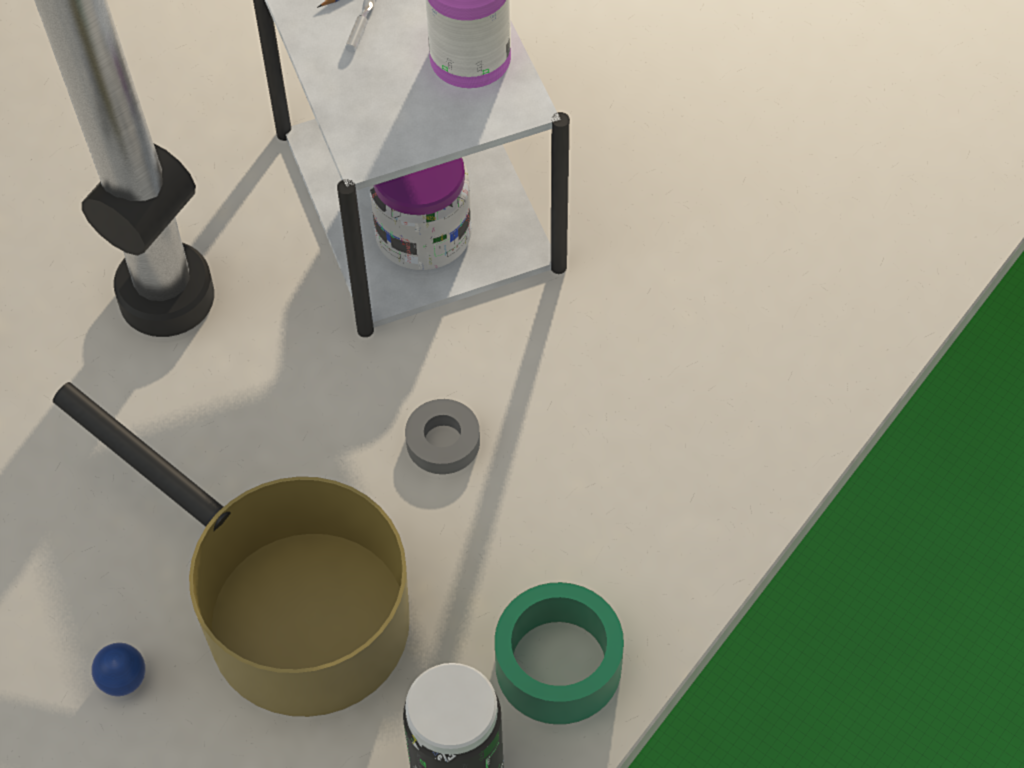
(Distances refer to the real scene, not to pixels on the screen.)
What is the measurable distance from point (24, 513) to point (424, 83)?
496mm

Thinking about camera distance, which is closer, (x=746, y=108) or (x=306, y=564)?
(x=306, y=564)

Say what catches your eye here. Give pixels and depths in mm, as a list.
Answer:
- jar (453, 720): 1517 mm

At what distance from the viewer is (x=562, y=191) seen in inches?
70.19

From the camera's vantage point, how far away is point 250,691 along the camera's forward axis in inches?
65.14

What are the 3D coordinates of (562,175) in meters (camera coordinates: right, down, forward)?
(0.043, -0.176, 1.763)

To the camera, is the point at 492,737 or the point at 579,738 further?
the point at 579,738

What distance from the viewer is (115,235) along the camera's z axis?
68.66 inches

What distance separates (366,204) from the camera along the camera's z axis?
1.922 metres

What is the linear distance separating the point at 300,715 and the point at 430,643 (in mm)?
120

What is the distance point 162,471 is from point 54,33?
14.04 inches

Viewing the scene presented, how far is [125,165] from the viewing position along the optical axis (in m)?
1.675

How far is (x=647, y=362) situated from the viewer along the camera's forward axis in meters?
1.842

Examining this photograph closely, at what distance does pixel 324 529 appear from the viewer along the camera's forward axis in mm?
1747

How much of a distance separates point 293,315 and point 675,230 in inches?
14.03

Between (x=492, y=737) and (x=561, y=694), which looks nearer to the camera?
(x=492, y=737)

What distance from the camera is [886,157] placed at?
1953mm

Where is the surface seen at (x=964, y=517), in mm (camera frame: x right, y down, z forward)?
(545, 161, 2518)
